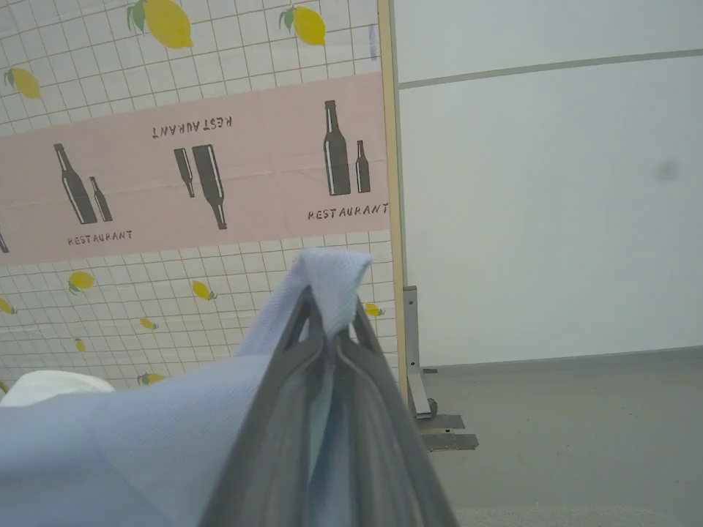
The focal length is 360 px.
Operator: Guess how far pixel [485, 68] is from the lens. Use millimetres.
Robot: Approximately 755 mm.
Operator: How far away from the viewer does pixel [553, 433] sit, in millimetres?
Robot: The depth is 910 mm.
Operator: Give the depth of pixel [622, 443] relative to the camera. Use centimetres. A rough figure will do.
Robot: 87 cm.
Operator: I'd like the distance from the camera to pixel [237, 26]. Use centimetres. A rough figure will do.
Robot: It's roughly 58 cm from the lens.
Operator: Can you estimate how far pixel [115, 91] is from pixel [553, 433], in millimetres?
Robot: I'd say 1211 mm.
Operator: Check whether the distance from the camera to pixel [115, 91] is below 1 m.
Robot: Yes
